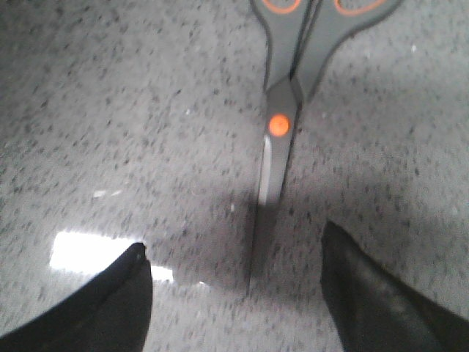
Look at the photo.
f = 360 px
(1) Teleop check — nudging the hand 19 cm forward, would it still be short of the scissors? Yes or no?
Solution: no
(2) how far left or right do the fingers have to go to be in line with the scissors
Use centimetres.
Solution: 2.9 cm right
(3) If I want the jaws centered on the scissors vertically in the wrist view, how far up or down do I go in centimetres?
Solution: 5.7 cm up
